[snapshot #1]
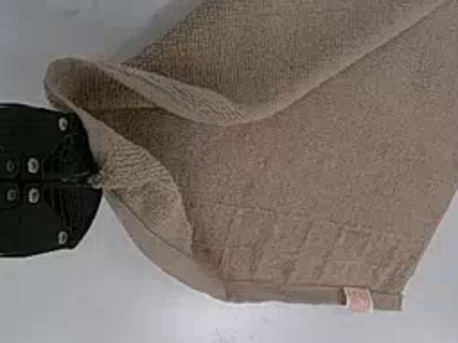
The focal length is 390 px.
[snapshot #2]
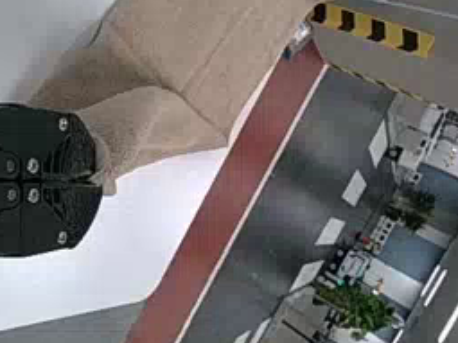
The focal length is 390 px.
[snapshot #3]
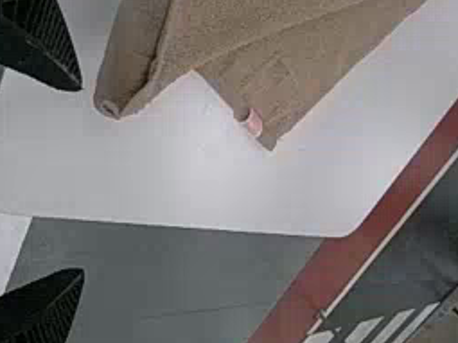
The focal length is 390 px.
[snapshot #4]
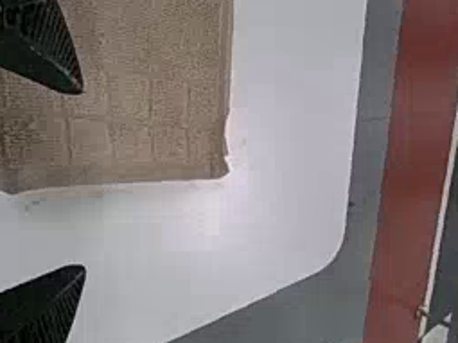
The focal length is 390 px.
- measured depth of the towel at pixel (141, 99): 10.2 inches
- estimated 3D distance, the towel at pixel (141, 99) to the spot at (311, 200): 8.6 inches
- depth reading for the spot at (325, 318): 79.5 inches
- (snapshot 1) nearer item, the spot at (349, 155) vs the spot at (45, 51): the spot at (45, 51)
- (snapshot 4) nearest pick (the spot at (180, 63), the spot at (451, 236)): the spot at (180, 63)
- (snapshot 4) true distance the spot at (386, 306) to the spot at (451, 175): 40.7 inches
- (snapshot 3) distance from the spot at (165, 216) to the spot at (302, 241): 80.2 inches
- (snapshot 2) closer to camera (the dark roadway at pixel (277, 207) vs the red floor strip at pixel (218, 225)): the red floor strip
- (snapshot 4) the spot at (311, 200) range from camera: 15.9 inches
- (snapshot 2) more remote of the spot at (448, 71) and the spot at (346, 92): the spot at (346, 92)
